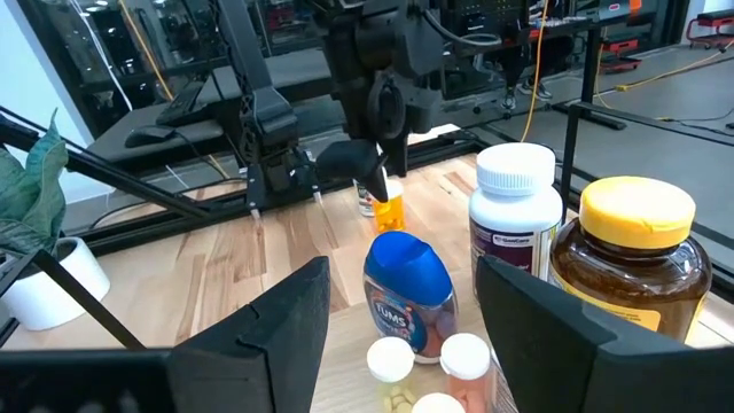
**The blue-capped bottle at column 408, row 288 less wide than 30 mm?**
No

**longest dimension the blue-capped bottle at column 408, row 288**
95 mm

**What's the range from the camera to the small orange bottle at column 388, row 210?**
475 mm

